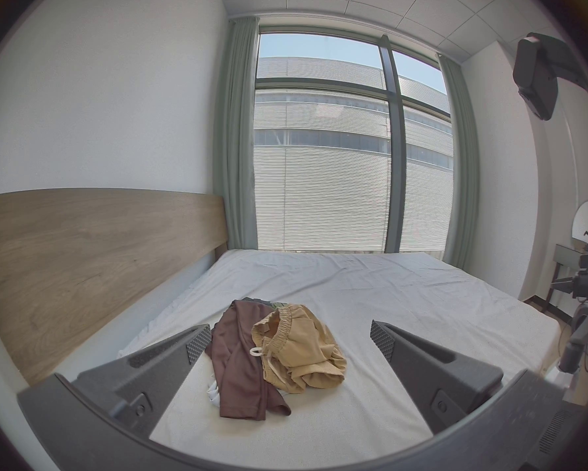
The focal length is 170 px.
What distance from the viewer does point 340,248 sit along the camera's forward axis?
5.398 ft

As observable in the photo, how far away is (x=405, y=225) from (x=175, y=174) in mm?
1932

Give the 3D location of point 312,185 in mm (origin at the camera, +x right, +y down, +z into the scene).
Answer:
(177, -464, 1544)

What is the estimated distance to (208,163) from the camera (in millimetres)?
1227

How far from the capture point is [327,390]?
32.2 centimetres

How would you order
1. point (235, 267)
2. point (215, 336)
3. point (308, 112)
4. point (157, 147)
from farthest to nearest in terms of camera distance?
point (308, 112) → point (235, 267) → point (157, 147) → point (215, 336)

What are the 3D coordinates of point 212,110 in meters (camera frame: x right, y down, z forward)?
(-0.680, -1.067, 1.154)

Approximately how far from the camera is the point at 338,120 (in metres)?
1.457

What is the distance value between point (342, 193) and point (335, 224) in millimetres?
301

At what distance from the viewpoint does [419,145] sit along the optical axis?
1.416 metres

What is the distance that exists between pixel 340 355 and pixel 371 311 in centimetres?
31.1

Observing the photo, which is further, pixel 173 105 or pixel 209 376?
pixel 173 105

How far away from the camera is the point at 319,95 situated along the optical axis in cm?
141.2

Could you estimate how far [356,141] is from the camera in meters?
1.496

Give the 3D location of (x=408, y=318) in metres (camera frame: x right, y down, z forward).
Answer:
(0.469, 0.335, 0.574)

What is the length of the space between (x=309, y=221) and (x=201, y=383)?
1.434 m

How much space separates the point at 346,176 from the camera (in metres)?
1.546

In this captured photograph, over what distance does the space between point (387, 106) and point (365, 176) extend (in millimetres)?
880

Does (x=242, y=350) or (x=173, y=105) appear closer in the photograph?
(x=242, y=350)

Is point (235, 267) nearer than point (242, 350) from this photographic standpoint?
No

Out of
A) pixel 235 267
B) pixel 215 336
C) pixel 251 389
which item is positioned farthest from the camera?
pixel 235 267

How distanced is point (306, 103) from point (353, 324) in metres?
1.835

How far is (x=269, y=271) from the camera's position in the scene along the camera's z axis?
1034mm
